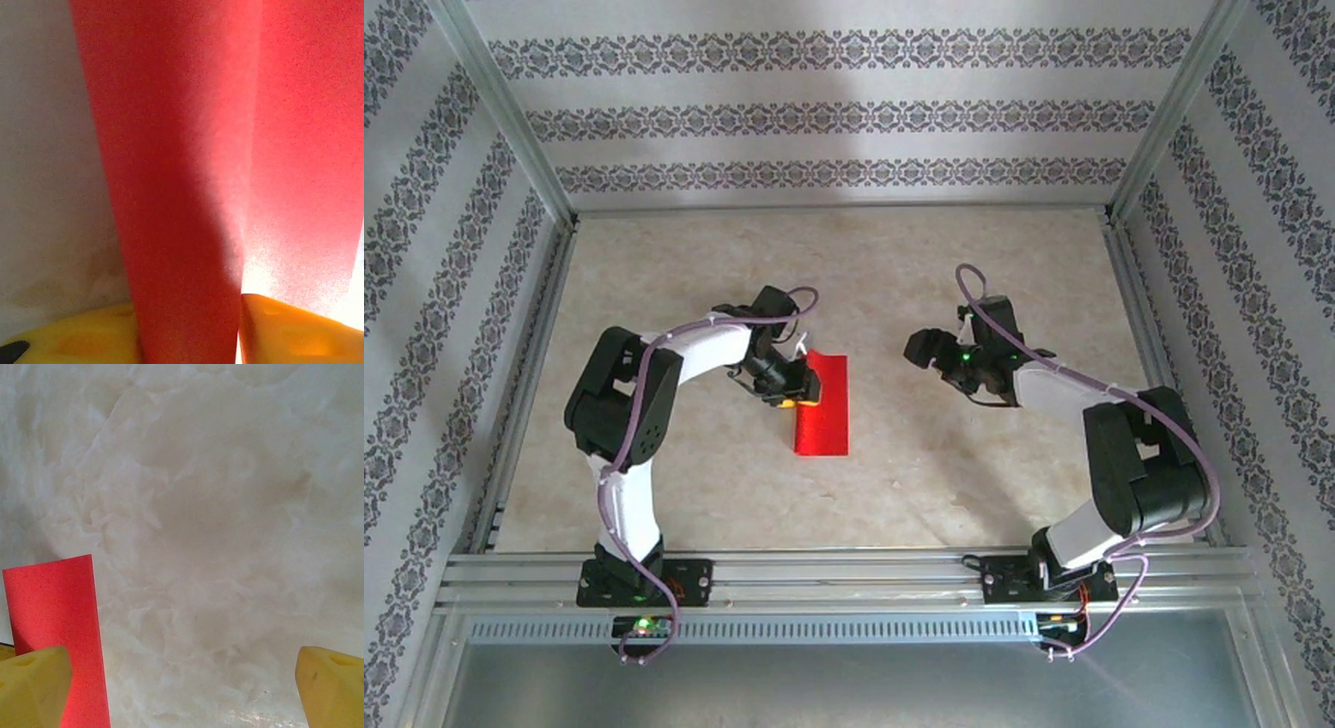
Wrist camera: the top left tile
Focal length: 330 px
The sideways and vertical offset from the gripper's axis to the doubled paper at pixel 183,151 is 0.003 m left and 0.051 m up.
